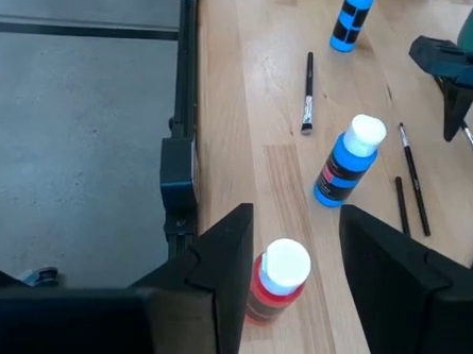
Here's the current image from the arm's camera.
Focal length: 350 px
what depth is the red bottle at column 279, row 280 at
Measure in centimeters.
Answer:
Roughly 18.4 cm.
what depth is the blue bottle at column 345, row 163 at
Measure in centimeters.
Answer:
Roughly 27.5 cm.
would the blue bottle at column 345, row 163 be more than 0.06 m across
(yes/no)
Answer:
No.
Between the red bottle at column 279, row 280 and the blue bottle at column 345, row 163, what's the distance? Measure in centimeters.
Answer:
Around 12.3 cm.
